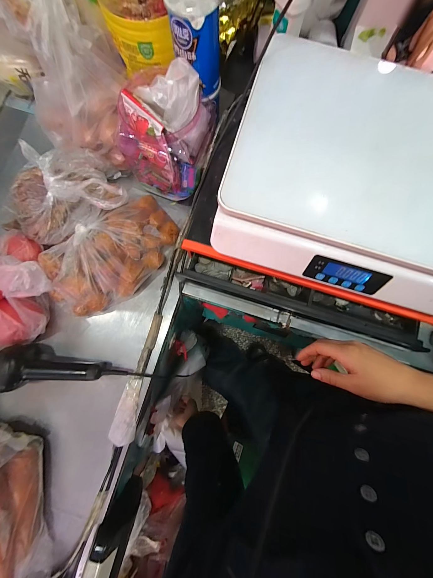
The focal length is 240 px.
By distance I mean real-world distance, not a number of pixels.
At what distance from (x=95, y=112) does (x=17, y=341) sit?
1.288 feet

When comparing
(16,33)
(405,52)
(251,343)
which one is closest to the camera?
(405,52)

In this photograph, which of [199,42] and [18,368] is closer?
[199,42]

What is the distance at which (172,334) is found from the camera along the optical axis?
48.4 centimetres

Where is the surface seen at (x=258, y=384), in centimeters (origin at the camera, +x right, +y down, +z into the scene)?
(11.0, 24.9, 61.5)

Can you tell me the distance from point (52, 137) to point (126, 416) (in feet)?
1.73

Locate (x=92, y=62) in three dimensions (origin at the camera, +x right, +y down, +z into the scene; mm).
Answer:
(-189, -345, 361)

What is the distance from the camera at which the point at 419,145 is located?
0.31m

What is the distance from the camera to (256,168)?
345 millimetres

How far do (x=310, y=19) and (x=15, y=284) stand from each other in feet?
1.93

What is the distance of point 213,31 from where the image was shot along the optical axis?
0.32m

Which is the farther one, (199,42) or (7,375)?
(7,375)

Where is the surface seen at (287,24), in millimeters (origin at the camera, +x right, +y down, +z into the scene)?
(94, -348, 313)

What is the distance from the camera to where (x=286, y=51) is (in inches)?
11.60

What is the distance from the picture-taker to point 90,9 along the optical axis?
0.36 metres

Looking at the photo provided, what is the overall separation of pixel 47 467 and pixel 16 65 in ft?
2.34

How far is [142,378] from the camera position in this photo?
428 mm

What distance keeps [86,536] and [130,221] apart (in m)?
0.52

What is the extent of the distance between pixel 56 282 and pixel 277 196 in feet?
1.26

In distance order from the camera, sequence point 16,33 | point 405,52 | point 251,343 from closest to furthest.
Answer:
point 405,52
point 16,33
point 251,343

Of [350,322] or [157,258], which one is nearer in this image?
[350,322]

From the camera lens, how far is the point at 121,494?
464 millimetres

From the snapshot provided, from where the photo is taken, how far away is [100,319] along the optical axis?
0.45 m
